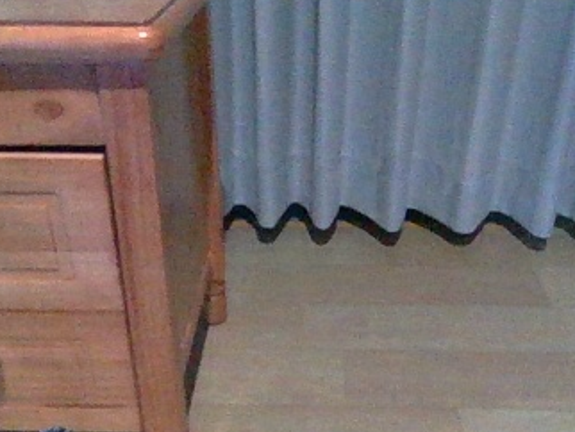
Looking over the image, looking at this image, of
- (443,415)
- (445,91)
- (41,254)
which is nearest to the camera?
(41,254)

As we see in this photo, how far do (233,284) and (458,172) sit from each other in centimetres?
45.1

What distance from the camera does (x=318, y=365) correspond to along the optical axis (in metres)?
0.975

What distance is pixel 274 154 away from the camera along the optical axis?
1.275 meters

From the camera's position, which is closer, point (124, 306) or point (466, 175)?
point (124, 306)

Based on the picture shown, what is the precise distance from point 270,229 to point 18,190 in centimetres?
78.6

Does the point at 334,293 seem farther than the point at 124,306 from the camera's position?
Yes

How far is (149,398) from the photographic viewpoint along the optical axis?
67.3cm

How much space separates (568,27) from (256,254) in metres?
0.635

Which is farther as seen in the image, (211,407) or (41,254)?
(211,407)

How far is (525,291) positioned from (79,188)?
805 mm

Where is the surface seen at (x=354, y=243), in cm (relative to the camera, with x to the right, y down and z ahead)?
(12.3, 5.2, 129.9)

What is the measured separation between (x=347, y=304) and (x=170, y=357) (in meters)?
0.503

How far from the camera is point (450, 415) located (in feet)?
2.888

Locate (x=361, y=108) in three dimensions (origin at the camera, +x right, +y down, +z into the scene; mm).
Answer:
(126, -181, 1231)

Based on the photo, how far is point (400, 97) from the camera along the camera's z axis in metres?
1.197

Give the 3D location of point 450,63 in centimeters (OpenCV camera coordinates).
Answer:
(27.1, -25.0, 120.3)

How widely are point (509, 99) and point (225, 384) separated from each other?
0.686 m

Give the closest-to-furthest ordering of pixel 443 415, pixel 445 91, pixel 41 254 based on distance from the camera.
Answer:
pixel 41 254 < pixel 443 415 < pixel 445 91

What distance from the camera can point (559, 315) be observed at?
1.080m

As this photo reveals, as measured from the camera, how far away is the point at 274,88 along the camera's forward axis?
1.219 meters

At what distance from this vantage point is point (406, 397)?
35.84 inches

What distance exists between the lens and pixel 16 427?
2.270 ft
